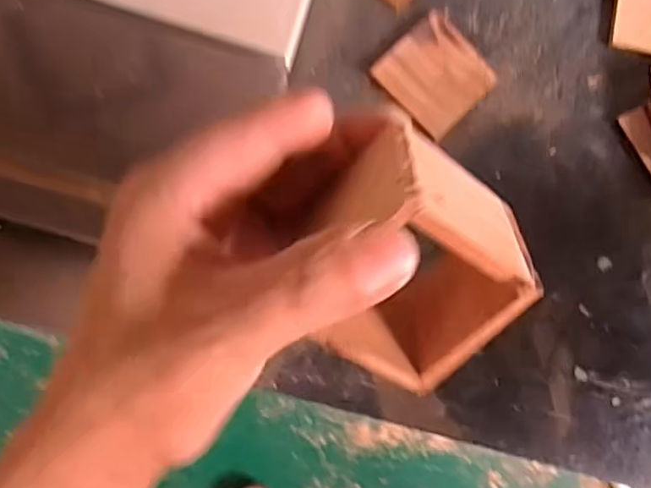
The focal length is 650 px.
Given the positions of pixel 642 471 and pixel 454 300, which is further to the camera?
pixel 642 471

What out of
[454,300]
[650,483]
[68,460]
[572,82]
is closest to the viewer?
[68,460]

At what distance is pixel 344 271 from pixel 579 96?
239 millimetres

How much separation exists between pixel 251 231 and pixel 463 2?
20.9 cm

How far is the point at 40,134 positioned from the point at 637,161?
308 millimetres

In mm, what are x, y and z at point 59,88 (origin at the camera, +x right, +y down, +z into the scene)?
(-126, -74, 333)

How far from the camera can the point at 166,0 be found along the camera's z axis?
1.113 feet

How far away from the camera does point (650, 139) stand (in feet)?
1.13

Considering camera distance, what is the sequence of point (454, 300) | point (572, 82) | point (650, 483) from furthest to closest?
point (572, 82) → point (650, 483) → point (454, 300)

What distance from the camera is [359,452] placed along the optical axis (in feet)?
3.65

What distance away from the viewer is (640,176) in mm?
346

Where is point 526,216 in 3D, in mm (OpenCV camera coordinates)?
(111, -15, 349)

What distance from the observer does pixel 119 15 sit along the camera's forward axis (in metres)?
0.34

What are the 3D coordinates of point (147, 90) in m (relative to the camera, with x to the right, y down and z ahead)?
(-0.086, -0.074, 0.335)

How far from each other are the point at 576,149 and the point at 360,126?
17.7 cm

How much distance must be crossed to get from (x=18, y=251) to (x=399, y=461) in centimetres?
90.7

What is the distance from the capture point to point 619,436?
1.076 ft

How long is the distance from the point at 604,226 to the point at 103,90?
0.878 feet

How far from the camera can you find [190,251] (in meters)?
0.21

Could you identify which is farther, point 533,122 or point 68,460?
point 533,122

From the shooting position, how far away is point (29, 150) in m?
0.33

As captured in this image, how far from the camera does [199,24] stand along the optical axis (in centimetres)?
33.9

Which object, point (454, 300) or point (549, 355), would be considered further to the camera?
point (549, 355)
